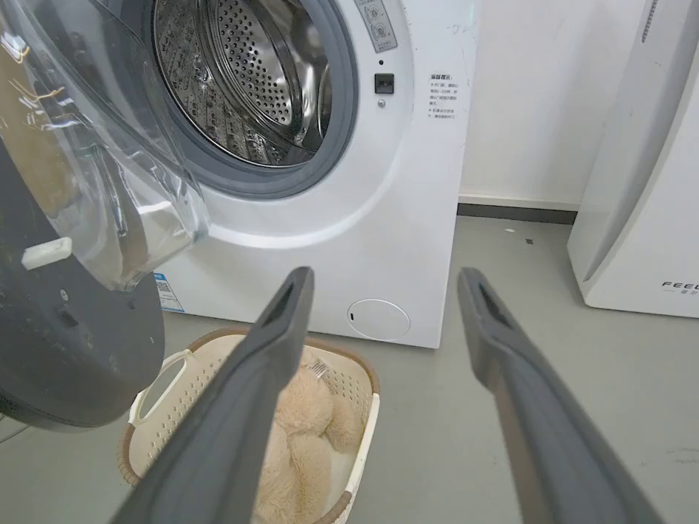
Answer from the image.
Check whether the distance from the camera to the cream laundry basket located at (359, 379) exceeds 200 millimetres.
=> Yes.
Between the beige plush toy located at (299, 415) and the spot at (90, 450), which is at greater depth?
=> The spot at (90, 450).
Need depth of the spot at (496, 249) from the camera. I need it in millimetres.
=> ~927 millimetres.
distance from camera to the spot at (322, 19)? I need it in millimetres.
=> ~385 millimetres.
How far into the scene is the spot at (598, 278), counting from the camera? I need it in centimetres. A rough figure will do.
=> ~68 centimetres.
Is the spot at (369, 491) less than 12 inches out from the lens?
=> No.
